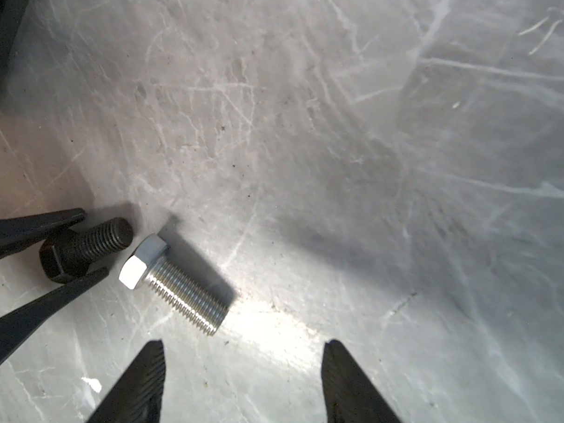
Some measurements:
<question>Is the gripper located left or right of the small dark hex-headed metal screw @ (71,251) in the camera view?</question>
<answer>right</answer>
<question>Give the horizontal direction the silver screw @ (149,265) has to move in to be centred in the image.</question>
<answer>right</answer>
